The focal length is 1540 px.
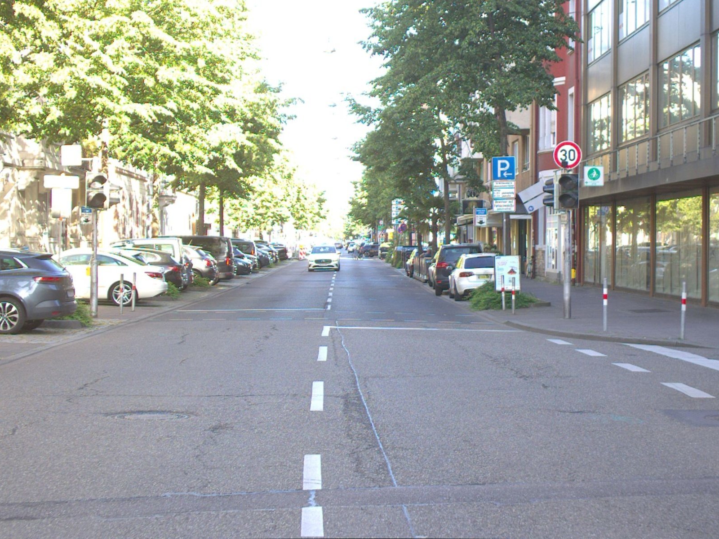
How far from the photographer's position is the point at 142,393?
15285 millimetres

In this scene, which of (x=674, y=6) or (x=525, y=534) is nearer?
(x=525, y=534)

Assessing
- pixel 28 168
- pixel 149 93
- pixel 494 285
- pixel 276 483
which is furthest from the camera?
pixel 28 168

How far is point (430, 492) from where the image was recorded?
9.40 meters

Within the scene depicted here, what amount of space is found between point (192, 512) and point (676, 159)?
1096 inches

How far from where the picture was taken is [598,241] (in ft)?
175

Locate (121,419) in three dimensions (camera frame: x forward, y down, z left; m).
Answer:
(12.97, 1.26, 2.00)

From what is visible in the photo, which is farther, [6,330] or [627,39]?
[627,39]

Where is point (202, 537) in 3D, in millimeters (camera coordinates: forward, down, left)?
(7991, 1380, 814)

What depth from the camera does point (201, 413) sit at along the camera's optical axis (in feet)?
44.7

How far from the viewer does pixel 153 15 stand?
1630 inches

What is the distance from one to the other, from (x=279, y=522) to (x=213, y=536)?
0.46 meters

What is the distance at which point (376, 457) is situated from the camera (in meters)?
11.0

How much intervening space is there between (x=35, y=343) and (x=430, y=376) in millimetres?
7769

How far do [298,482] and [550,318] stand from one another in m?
22.1

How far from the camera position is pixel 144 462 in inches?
415

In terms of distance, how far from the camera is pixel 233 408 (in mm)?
13854

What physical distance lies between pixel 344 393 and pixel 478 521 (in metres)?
6.87

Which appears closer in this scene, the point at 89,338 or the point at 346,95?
the point at 89,338

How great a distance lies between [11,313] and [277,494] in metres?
17.3

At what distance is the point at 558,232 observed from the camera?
62418mm

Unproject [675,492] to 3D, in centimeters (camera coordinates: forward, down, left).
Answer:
(948, 137, -195)

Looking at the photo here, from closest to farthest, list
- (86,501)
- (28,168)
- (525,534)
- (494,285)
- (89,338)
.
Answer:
(525,534), (86,501), (89,338), (494,285), (28,168)
